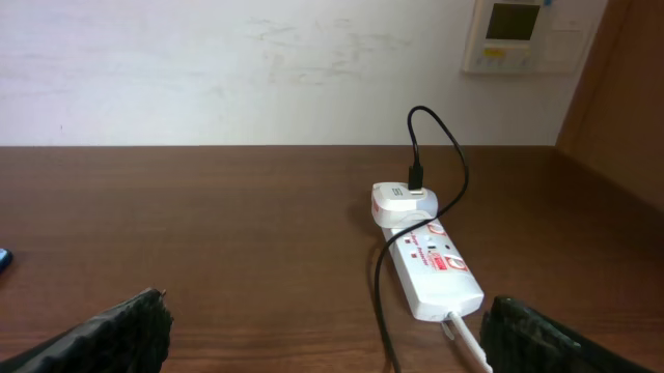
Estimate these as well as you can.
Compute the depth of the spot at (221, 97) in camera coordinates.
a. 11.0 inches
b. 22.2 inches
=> b
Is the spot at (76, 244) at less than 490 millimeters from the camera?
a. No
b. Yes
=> b
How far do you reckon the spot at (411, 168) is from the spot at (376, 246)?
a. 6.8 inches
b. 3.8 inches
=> b
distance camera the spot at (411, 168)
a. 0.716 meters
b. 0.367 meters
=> b
